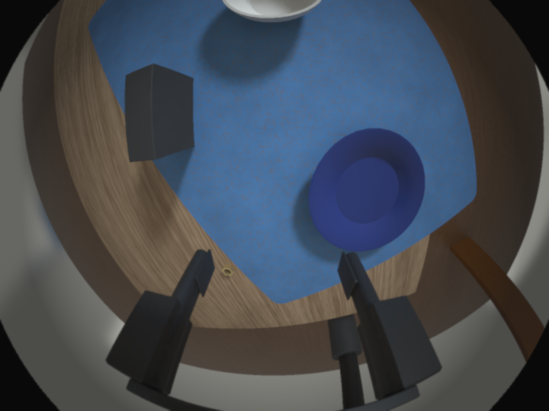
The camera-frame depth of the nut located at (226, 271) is 0.26 metres.
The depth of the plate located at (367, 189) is 0.19 metres.
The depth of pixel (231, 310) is 0.31 metres.
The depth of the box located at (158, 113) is 0.11 metres.
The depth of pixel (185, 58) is 0.14 metres.
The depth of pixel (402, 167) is 0.17 metres.
